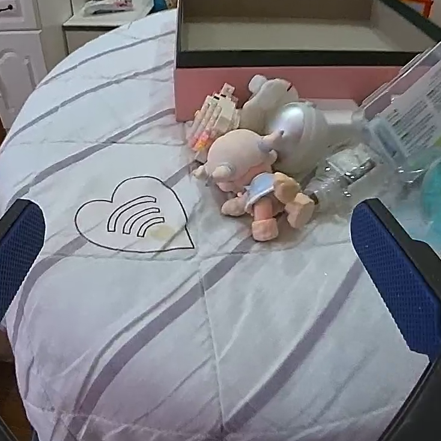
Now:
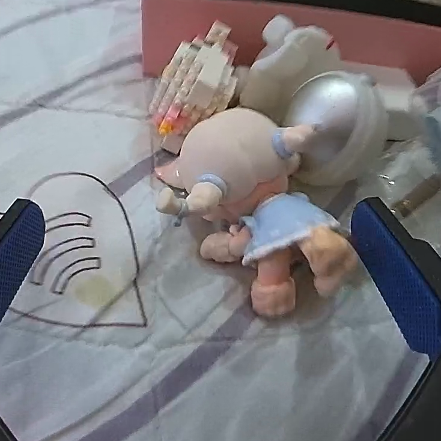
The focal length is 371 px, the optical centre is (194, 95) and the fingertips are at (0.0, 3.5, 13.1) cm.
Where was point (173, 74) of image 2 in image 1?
[204, 114]
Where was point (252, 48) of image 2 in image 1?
[246, 96]
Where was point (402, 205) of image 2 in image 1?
[346, 179]
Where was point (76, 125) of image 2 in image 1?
[138, 151]
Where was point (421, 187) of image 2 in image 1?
[360, 168]
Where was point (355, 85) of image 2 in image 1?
[302, 108]
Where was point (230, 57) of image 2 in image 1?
[235, 103]
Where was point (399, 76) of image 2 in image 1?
[348, 104]
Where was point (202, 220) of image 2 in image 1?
[221, 192]
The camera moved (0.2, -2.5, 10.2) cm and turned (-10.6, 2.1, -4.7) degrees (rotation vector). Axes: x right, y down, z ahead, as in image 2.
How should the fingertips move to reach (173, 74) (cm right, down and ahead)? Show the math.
Match in image 1: (204, 114)
Lens distortion: small
Without the rotation = (204, 114) rotated by (10.6, -2.1, 4.7) degrees = (192, 45)
Shift in y = 45 - 74 = -29 px
Pixels from centre = 45 - 95 = -50 px
Depth = (focal length * move down - pixels from centre * move ahead) / shift = (371 * (-2.5) - (-50) * 10.2) / (-29) = (-927.5 - (-510)) / (-29) = -417.5 / (-29) = 14.4 cm
Right of the camera = (x - centre x) * depth / focal length = (173 - 194) * 14.4 / 371 = -0.8 cm
Down from the camera = (y - centre y) * depth / focal length = (74 - 95) * 14.4 / 371 = -0.8 cm
Offset = (right, down, depth) - fingertips = (-0.8, -0.8, 14.4) - (0.0, 3.5, 13.1) = (-0.8, -4.3, 1.3) cm
Between the fingers? no
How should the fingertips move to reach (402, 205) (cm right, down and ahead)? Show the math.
Match in image 1: (346, 179)
Lens distortion: large, but it mostly cancels out here
Without the rotation = (346, 179) rotated by (10.6, -2.1, 4.7) degrees = (322, 119)
Shift in y = 119 - 205 = -86 px
Pixels from centre = 119 - 95 = 24 px
Depth = (focal length * move down - pixels from centre * move ahead) / shift = (371 * (-2.5) - 24 * 10.2) / (-86) = (-927.5 - 244.8) / (-86) = -1172.3 / (-86) = 13.6 cm
Right of the camera ≈ 9.0 cm
Down from the camera ≈ 4.8 cm
Offset = (right, down, depth) - fingertips = (9.0, 4.8, 13.6) - (0.0, 3.5, 13.1) = (9.0, 1.3, 0.5) cm
Between the fingers? no
